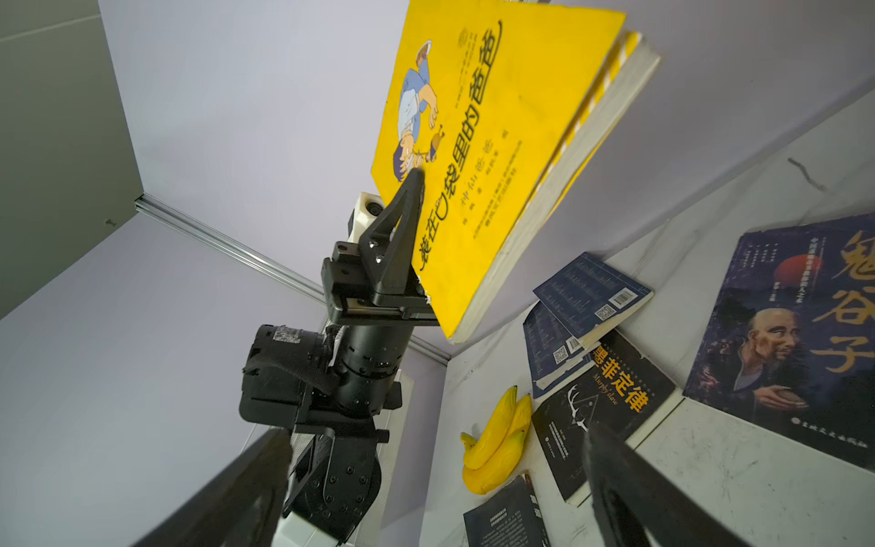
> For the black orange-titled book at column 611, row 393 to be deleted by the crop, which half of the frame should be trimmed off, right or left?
right
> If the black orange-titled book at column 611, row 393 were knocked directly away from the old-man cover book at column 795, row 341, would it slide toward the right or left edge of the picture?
left
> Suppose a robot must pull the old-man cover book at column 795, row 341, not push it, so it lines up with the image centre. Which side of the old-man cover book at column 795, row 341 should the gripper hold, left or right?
left
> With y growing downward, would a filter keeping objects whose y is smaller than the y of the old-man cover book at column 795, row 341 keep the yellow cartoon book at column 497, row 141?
yes
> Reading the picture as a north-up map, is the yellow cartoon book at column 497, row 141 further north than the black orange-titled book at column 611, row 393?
yes
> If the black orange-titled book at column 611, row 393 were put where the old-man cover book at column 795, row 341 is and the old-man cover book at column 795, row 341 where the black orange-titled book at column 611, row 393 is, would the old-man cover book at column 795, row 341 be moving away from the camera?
yes
